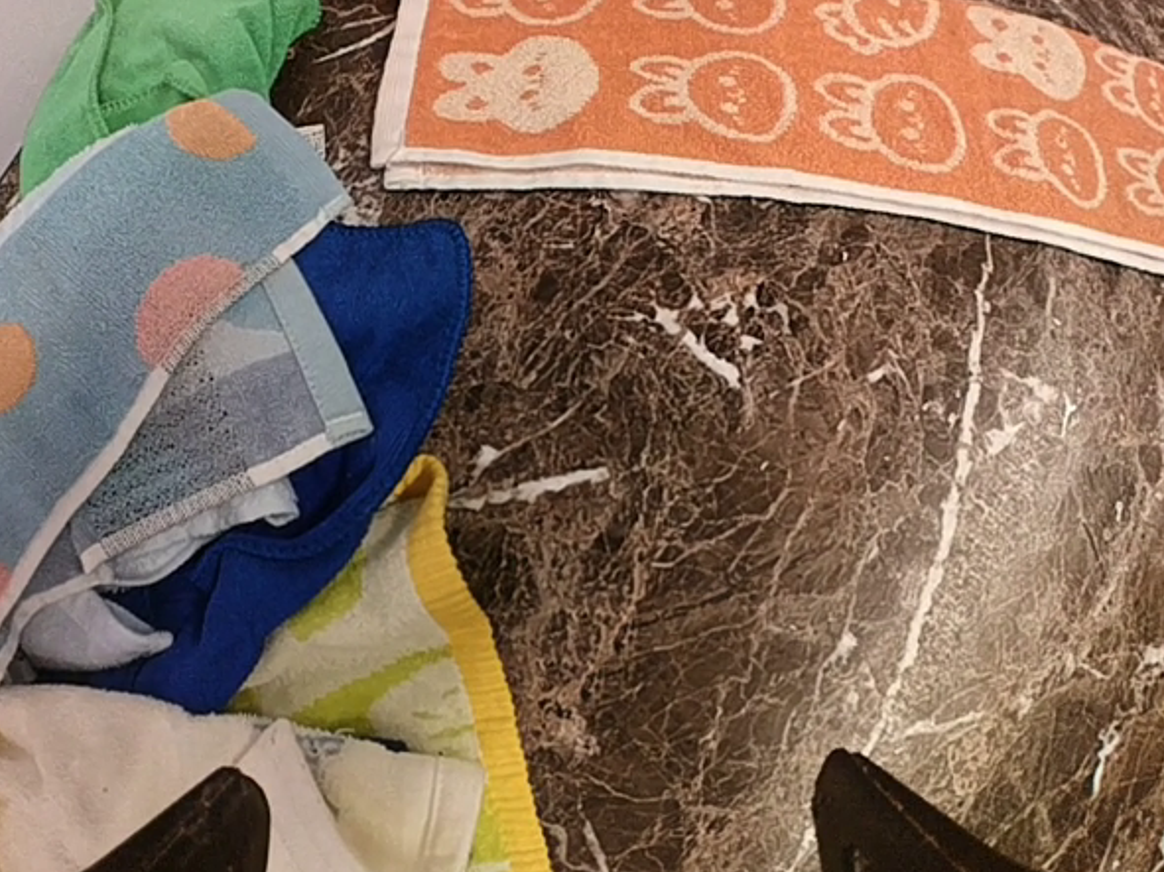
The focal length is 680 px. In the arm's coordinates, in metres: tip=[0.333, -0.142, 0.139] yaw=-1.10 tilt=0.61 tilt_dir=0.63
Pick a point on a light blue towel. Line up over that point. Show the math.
Light blue towel: at (103, 371)
Spot straight below the gripper: (582, 680)
Gap right in the picture ~ -0.151 m
Gap up in the picture ~ 0.099 m
Picture right, in the arm's axes = (cos(yaw), sin(yaw)) = (cos(-1.10), sin(-1.10)) = (0.454, -0.891)
Picture up, in the arm's axes = (-sin(yaw), cos(yaw)) = (0.891, 0.454)
Move = gap right * picture right + gap up * picture up = -0.151 * (0.454, -0.891) + 0.099 * (0.891, 0.454) = (0.020, 0.179) m
Goal = tip + move = (0.333, -0.142) + (0.020, 0.179) = (0.353, 0.037) m
Distance to move = sqrt(0.020**2 + 0.179**2) = 0.180 m
Lined up before the move (within 0.02 m)? 0.180 >= 0.02, so no
